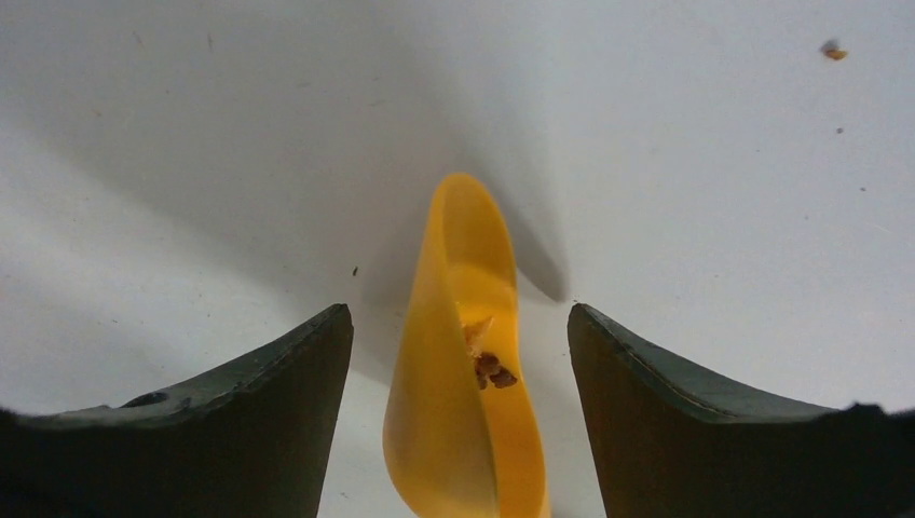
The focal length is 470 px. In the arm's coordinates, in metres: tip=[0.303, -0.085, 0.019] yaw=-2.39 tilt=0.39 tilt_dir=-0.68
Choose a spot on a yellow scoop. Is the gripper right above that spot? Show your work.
Yellow scoop: pixel (462, 436)
Going straight down, the gripper lands at: (459, 314)
Gap right in the picture: about 0.004 m
Gap up in the picture: about 0.000 m
Picture right, in the arm's axes = (cos(yaw), sin(yaw)) = (cos(-2.39), sin(-2.39)) = (-0.731, -0.683)
Picture up, in the arm's axes = (-sin(yaw), cos(yaw)) = (0.683, -0.731)
Move = gap right * picture right + gap up * picture up = 0.004 * (-0.731, -0.683) + 0.000 * (0.683, -0.731) = (-0.003, -0.003) m
New position = tip + move = (0.303, -0.085) + (-0.003, -0.003) = (0.300, -0.088) m
Distance to move = sqrt((-0.003)^2 + (-0.003)^2) = 0.004 m
Lined up (within 0.02 m)? 0.004 < 0.02, so yes
